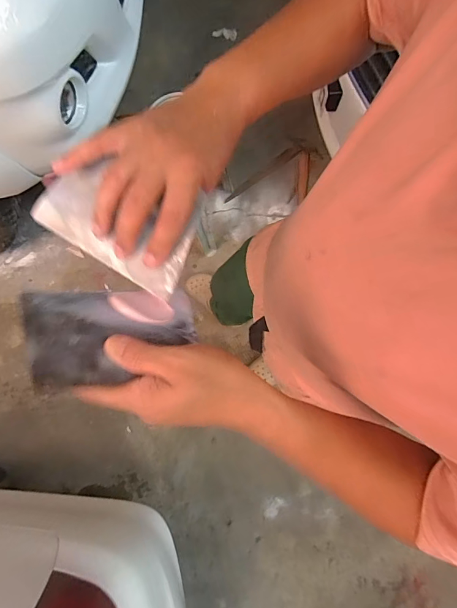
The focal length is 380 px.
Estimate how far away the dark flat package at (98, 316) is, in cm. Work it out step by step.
Opposite edges: (25, 338), (196, 336)
True span ≈ 14.0 cm
Span in the image = sqrt((196 - 25)^2 + (338 - 336)^2) = 171 px
Depth = focal length * true span / span in the image = 380 * 14.0 / 171 = 31.1 cm
